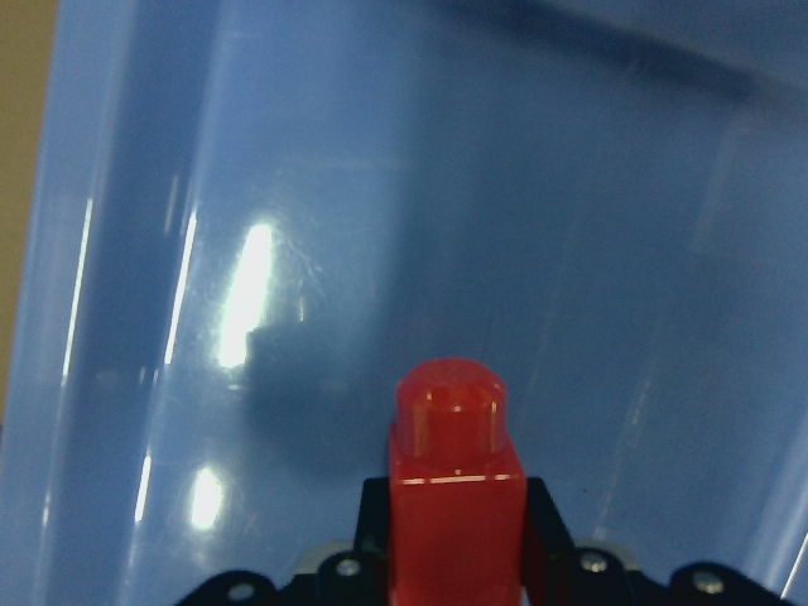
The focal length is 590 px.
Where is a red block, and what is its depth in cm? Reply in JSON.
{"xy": [458, 485], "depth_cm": 13.7}
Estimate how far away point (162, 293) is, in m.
0.157
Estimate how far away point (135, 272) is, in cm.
14.8
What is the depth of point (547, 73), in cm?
16.0
